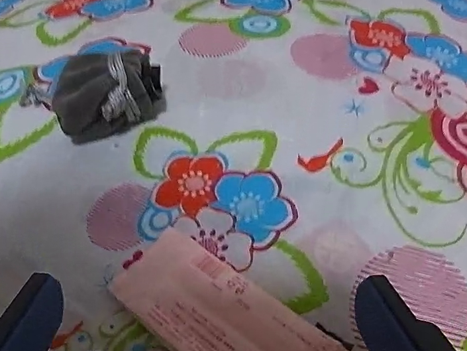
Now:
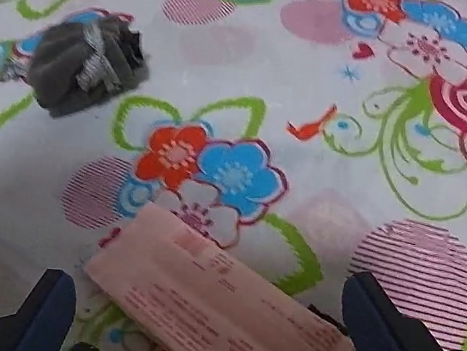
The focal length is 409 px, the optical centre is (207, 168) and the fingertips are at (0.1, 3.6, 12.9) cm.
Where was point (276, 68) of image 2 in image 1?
[287, 102]
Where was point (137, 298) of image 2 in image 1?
[160, 316]
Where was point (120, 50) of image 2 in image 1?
[141, 83]
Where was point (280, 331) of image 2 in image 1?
[290, 346]
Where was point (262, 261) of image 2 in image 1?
[273, 283]
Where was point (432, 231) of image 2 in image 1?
[429, 257]
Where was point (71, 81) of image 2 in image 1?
[97, 112]
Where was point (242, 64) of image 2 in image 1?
[255, 98]
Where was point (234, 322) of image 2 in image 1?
[249, 338]
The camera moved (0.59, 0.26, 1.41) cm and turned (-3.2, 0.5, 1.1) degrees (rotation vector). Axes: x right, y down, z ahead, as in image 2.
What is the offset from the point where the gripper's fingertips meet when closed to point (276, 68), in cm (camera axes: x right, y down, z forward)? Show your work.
In image 1: (287, 102)
Lens distortion: small
With the camera's turn undone = (287, 102) rotated by (3.2, -0.5, -1.1) degrees = (283, 77)
Shift in y = 77 − 68 = 9 px, too small to triangulate
Depth by eye ≈ 22.3 cm
Right of the camera ≈ 3.9 cm
Down from the camera ≈ -5.6 cm
From the fingertips = (right, down, depth) − fingertips = (3.9, -5.6, 22.3) − (0.1, 3.6, 12.9) = (3.8, -9.2, 9.4) cm
Would closing now pinch that exact spot? no
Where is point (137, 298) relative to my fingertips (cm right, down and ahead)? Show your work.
In image 1: (160, 316)
Lens distortion: small
With the camera's turn undone = (160, 316) rotated by (3.2, -0.5, -1.1) degrees = (160, 292)
Shift in x = 160 − 137 = 23 px
Pixels from centre = 160 − 207 = -47 px
Depth = (focal length × move right − pixels from centre × move ahead) / shift = (409 × 0.59 − (-47) × 1.41) / 23 = (241.31 − (-66.27)) / 23 = 307.58 / 23 = 13.4 cm
Right of the camera ≈ -2.4 cm
Down from the camera ≈ 4.4 cm
From the fingertips = (right, down, depth) − fingertips = (-2.4, 4.4, 13.4) − (0.1, 3.6, 12.9) = (-2.5, 0.8, 0.5) cm
Would closing now pinch that exact spot? maybe
